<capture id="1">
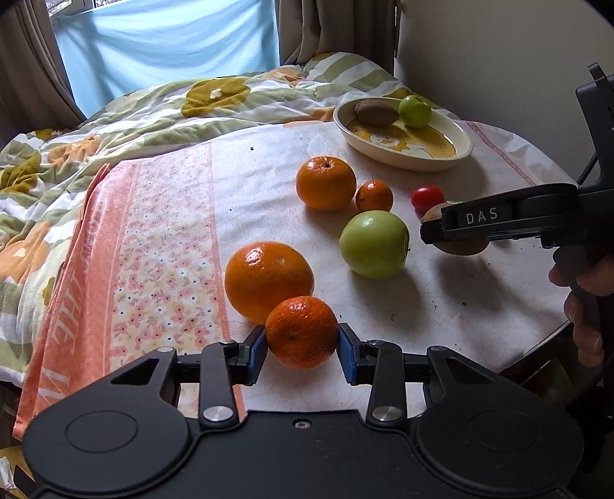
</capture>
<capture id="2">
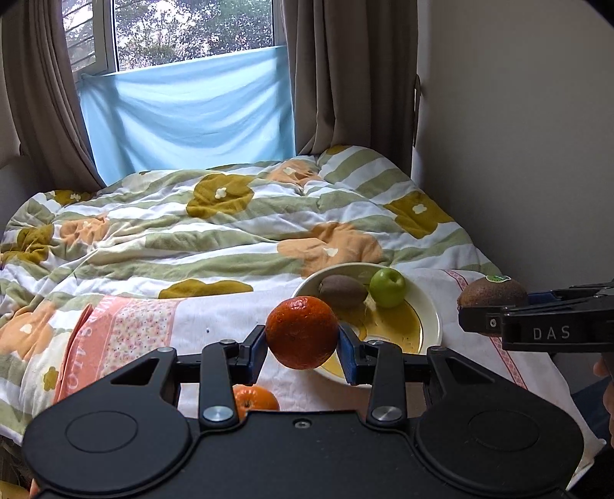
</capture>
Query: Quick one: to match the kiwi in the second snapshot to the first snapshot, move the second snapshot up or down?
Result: Up.
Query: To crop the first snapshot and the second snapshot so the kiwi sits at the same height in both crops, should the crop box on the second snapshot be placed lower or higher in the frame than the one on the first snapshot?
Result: Lower.
